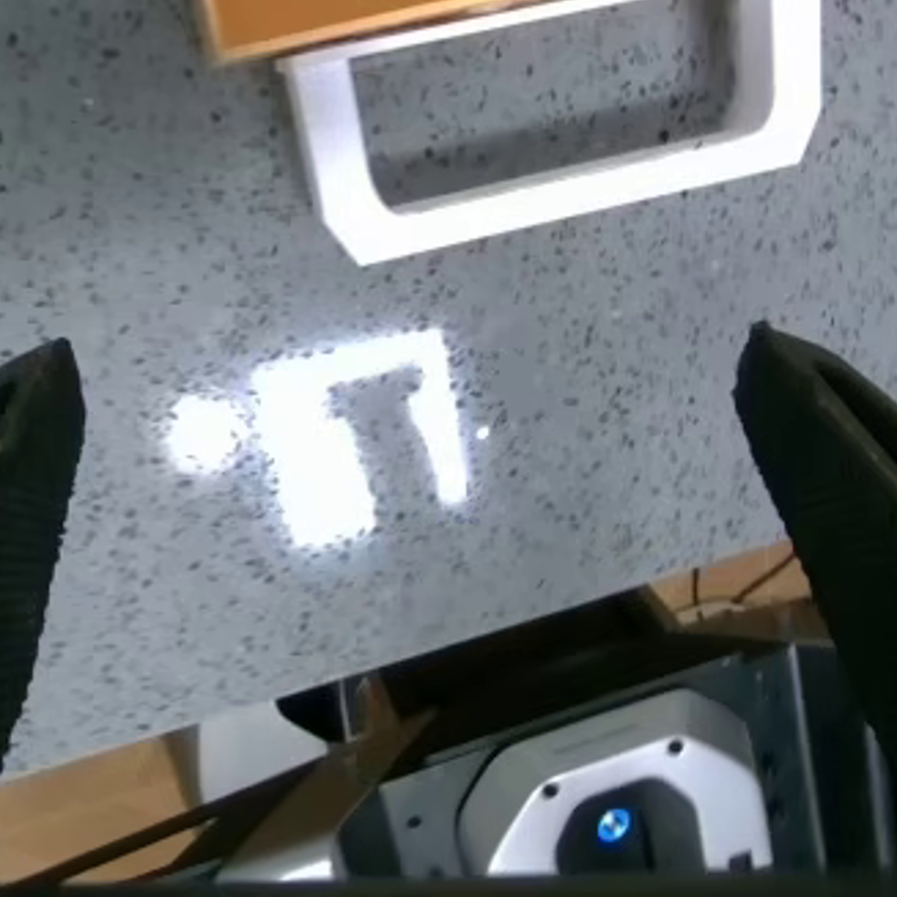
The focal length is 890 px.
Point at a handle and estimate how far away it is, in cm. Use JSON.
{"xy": [385, 234], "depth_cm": 23.7}
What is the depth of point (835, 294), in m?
0.308
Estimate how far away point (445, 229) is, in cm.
23.9
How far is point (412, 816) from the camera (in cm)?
39.2
